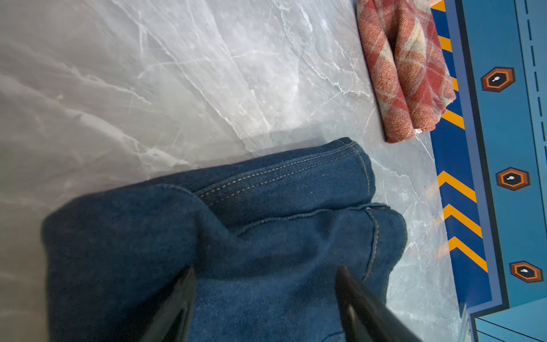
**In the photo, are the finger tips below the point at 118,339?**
No.

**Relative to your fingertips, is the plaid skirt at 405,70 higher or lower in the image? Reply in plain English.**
In the image, the plaid skirt at 405,70 appears higher than the fingertips.

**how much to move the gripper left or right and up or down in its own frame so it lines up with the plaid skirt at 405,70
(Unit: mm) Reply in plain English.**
You'd move 194 mm right and 81 mm up.

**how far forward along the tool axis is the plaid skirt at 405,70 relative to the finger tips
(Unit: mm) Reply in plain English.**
That'd be 226 mm.

